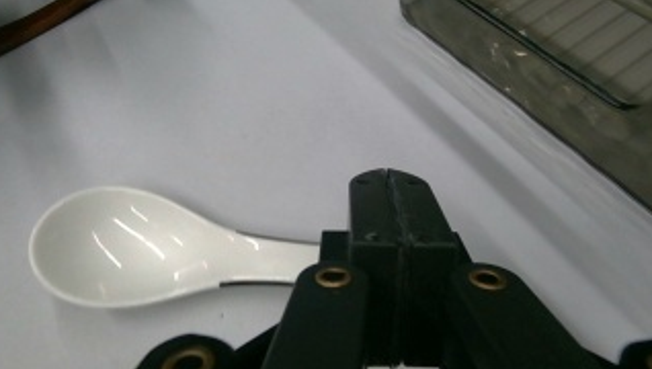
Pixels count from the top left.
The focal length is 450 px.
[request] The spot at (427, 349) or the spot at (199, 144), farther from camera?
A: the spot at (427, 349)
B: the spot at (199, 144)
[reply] B
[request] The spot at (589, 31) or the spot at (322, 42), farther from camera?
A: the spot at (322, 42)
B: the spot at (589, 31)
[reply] A
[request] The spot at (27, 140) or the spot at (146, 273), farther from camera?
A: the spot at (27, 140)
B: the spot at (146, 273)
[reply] A
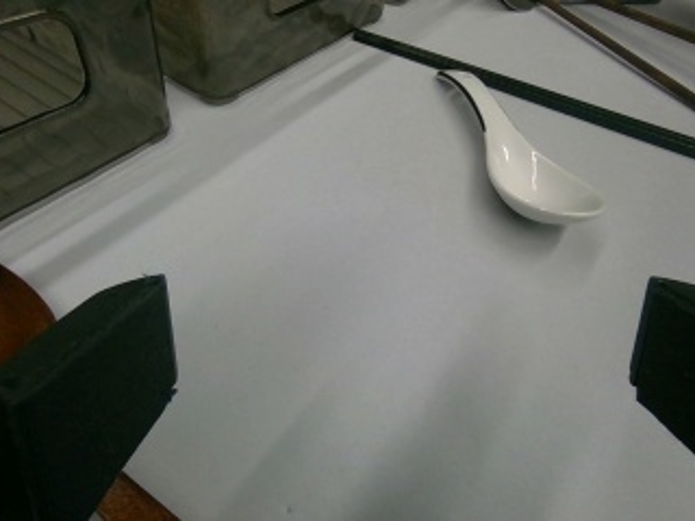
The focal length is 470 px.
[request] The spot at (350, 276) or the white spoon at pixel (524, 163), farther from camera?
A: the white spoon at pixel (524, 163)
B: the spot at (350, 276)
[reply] A
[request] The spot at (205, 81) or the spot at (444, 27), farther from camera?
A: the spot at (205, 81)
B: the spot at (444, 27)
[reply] B
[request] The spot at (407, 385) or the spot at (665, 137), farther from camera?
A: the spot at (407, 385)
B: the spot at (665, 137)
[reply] B
